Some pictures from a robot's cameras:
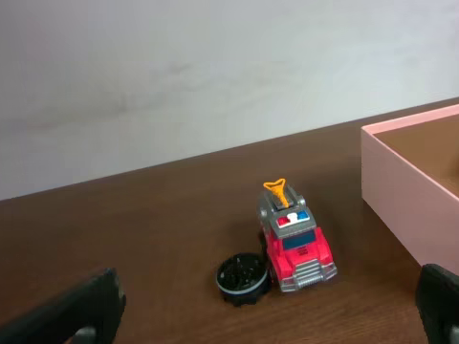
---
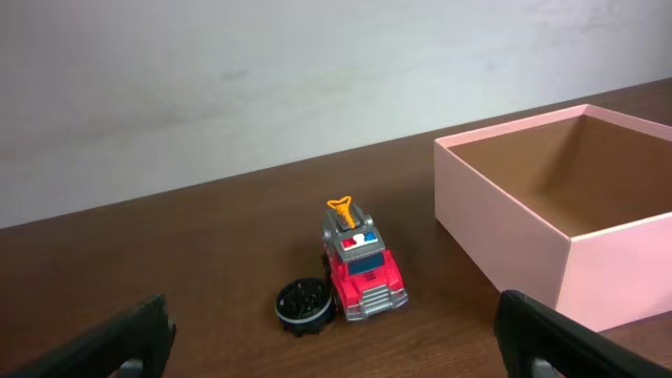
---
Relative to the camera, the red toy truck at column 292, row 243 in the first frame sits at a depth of 29 cm.
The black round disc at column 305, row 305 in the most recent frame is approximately 5 cm in width.
